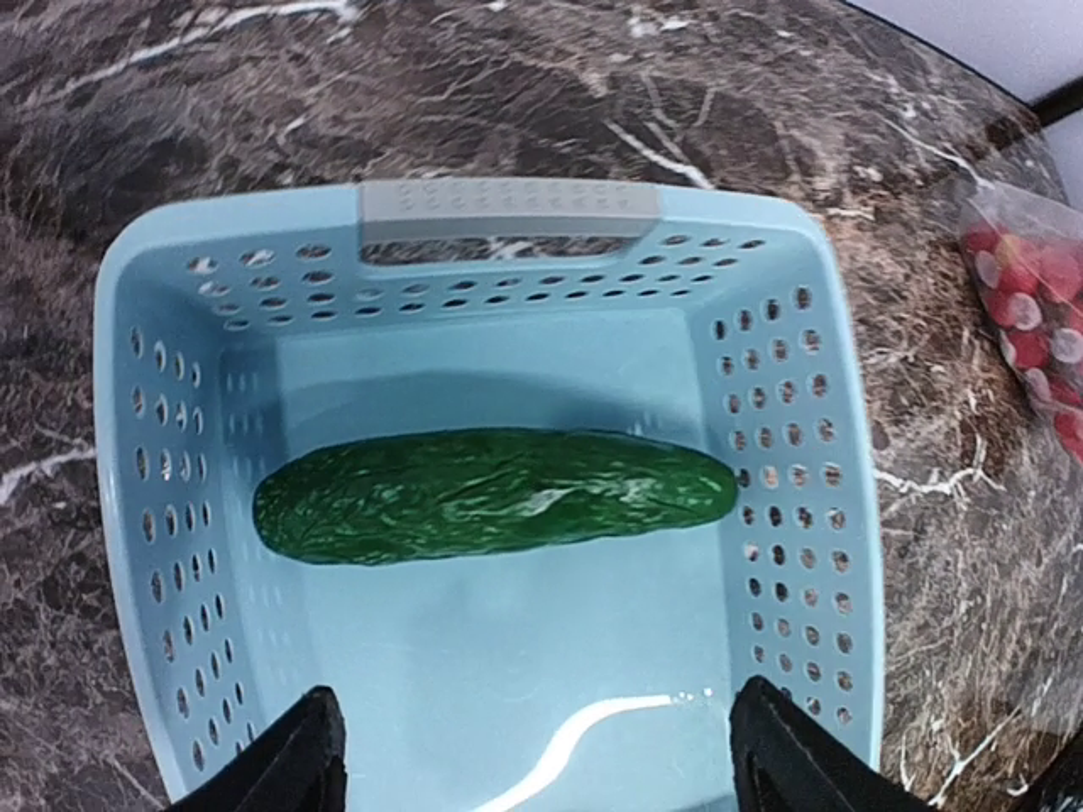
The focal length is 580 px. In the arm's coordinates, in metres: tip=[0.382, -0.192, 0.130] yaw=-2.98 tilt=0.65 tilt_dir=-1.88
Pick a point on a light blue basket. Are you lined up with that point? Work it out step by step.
Light blue basket: pixel (254, 345)
Spot straight below the gripper: (437, 606)
Gap right in the picture ≈ -0.066 m
Gap up in the picture ≈ 0.092 m
Picture right, in the arm's axes = (cos(yaw), sin(yaw)) = (cos(-2.98), sin(-2.98)) = (-0.987, -0.161)
Picture up, in the arm's axes = (-sin(yaw), cos(yaw)) = (0.161, -0.987)
Move = gap right × picture right + gap up × picture up = -0.066 × (-0.987, -0.161) + 0.092 × (0.161, -0.987) = (0.080, -0.080) m
Target = tip + move = (0.382, -0.192) + (0.080, -0.080) = (0.462, -0.272) m
Distance to move = √(0.080² + (-0.080)²) = 0.113 m
Lined up (within 0.02 m)? 0.113 ≥ 0.02, so no
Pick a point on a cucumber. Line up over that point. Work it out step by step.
Cucumber: pixel (476, 491)
Spot straight below the gripper: (437, 606)
Gap right in the picture ≈ 0.007 m
Gap up in the picture ≈ 0.041 m
Picture right, in the arm's axes = (cos(yaw), sin(yaw)) = (cos(-2.98), sin(-2.98)) = (-0.987, -0.161)
Picture up, in the arm's axes = (-sin(yaw), cos(yaw)) = (0.161, -0.987)
Move = gap right × picture right + gap up × picture up = 0.007 × (-0.987, -0.161) + 0.041 × (0.161, -0.987) = (0.000, -0.042) m
Target = tip + move = (0.382, -0.192) + (0.000, -0.042) = (0.382, -0.234) m
Distance to move = √(0.000² + (-0.042)²) = 0.042 m
Lined up before moving (within 0.02 m)? 0.042 ≥ 0.02, so no
